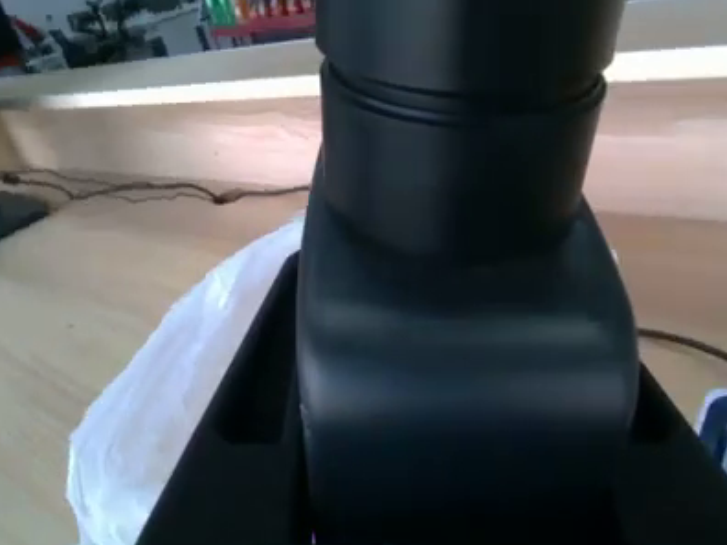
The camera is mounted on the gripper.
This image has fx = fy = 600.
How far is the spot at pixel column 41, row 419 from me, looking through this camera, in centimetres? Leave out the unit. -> 47.6
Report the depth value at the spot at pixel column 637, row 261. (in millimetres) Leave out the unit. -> 474
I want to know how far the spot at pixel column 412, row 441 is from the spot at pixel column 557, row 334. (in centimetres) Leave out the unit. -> 1.9
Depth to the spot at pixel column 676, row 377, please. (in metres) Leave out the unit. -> 0.365
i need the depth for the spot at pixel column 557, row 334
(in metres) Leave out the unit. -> 0.064
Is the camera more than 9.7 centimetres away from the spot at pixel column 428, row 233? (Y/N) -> N
